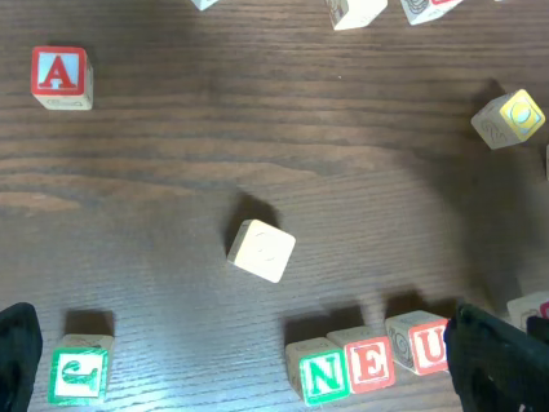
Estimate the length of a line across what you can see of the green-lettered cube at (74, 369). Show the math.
True size ≈ 3.1 cm
Endpoints: (51, 367), (108, 373)
Size in pixels = √((108 - 51)² + (373 - 367)²) = 57 px
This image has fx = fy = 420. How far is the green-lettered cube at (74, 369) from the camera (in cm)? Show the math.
Distance = focal length · true size / size in pixels = 420 · 3.1 / 57 = 22.8 cm
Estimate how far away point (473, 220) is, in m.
0.318
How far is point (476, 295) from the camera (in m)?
0.311
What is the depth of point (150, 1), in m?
0.292
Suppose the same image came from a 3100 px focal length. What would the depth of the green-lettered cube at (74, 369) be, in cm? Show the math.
Distance = focal length · true size / size in pixels = 3100 · 3.1 / 57 = 168.6 cm
